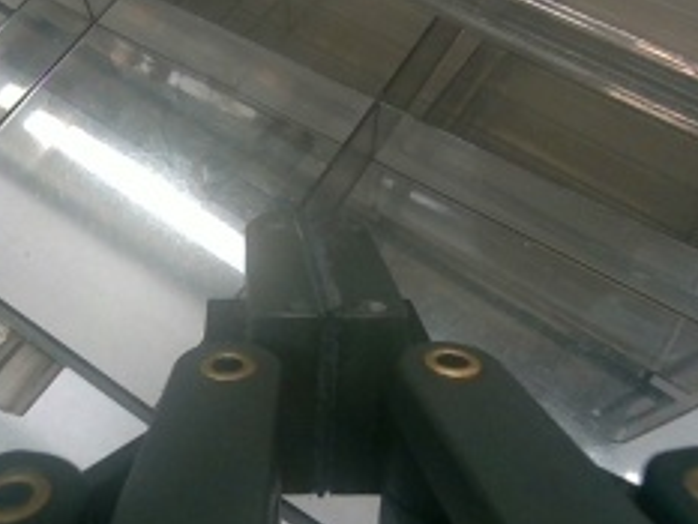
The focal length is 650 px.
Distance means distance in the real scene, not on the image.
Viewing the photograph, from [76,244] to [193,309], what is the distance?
4.4cm

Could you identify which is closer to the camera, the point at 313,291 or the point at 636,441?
the point at 313,291

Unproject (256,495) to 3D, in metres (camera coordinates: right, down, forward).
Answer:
(-0.008, 0.020, 0.055)

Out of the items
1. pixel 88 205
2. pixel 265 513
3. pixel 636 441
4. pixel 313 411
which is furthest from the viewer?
pixel 88 205

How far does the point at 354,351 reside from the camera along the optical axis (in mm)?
84

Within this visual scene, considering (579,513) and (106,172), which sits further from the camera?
(106,172)

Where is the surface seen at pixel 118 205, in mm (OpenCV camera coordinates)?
(-74, -18, 200)

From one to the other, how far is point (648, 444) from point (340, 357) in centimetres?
12.8

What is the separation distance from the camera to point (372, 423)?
85 millimetres

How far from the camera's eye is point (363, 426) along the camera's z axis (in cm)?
8.5

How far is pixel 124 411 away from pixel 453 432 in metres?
0.129

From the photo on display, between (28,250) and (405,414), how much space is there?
0.159 meters

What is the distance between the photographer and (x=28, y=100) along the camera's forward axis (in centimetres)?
21.6

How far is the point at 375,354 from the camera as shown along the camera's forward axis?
8.4 cm

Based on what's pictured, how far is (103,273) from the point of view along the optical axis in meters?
0.189

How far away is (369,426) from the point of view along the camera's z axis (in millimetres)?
86

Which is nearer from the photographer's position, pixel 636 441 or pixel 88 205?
pixel 636 441

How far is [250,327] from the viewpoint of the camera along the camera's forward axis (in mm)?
83

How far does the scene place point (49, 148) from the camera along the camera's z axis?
0.208m

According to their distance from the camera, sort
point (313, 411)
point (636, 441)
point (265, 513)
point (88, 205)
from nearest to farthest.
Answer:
point (265, 513) < point (313, 411) < point (636, 441) < point (88, 205)

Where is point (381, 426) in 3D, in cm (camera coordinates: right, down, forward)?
(0.4, 2.1, 8.5)
